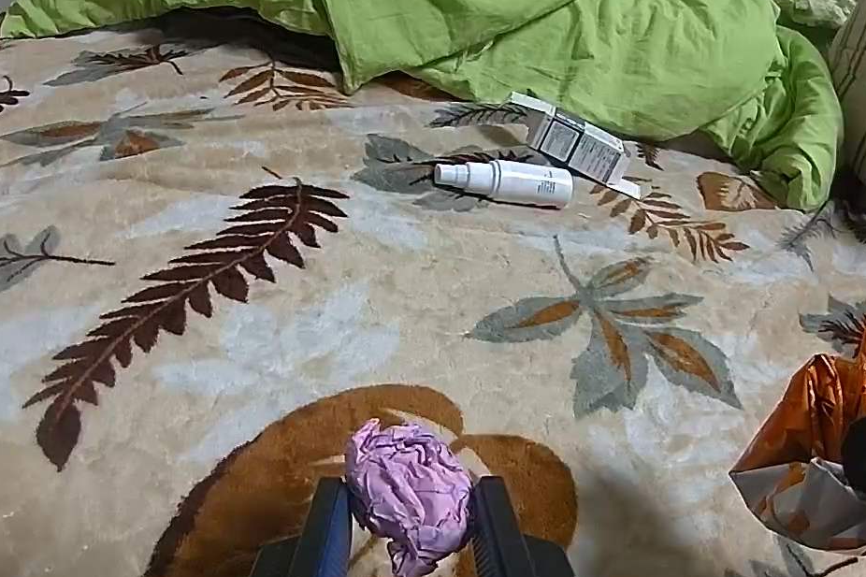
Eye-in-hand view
If a depth map placed the white spray bottle near 502,180 at the distance where the crumpled purple paper ball really is, would the mapped distance for the white spray bottle near 502,180 be too high or too low? -> too low
A bar sliding in from the right side of the image would reach which one last, the orange wrapper or the crumpled purple paper ball? -> the crumpled purple paper ball
If some code reports x(the white spray bottle near 502,180) < x(the orange wrapper) for this photo, which way across the image, right or left, does its x-axis run? -> right
With a depth crop keeping only points closer than some threshold, which of the orange wrapper or the white spray bottle near 502,180 could be kept while the other is removed? -> the orange wrapper
Turning the picture 90 degrees clockwise into portrait, which half would hold the small carton near 576,141, the top or bottom? -> bottom
Which of the orange wrapper or the crumpled purple paper ball would a wiper moving downward from the image's top border reach sooner? -> the orange wrapper
